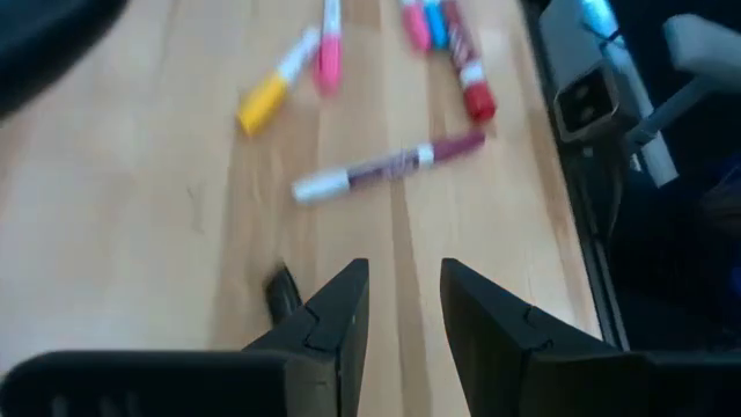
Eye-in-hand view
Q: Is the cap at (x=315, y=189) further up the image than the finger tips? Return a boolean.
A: True.
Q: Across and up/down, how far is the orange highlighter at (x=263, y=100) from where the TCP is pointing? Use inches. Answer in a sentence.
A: In the wrist camera view, aligning the jaws with the orange highlighter at (x=263, y=100) takes a move of 2.8 inches to the left and 1.7 inches up.
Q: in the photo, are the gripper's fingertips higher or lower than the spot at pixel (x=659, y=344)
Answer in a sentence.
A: In the photo, the gripper's fingertips appear higher than the spot at pixel (x=659, y=344).
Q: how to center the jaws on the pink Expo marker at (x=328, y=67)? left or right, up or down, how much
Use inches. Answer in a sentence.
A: The gripper is lined up with the pink Expo marker at (x=328, y=67) once it moves 1.5 inches to the left and 2.4 inches up.
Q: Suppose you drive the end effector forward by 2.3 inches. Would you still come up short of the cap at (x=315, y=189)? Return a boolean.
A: True
